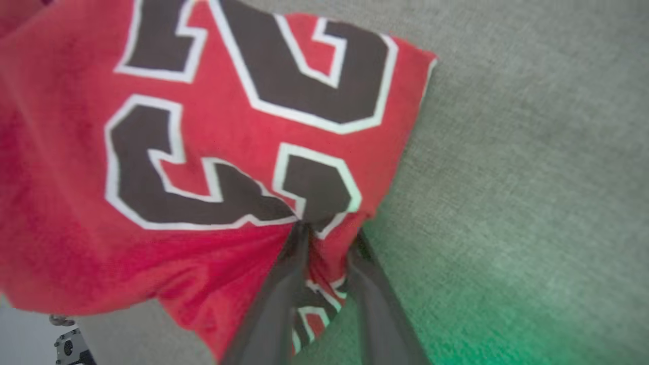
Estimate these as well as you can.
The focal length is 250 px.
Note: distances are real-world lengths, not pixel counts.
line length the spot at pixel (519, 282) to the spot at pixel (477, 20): 86 mm
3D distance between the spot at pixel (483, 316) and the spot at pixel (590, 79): 78 mm
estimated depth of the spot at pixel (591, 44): 74 mm
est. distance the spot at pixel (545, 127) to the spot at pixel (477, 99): 21 mm
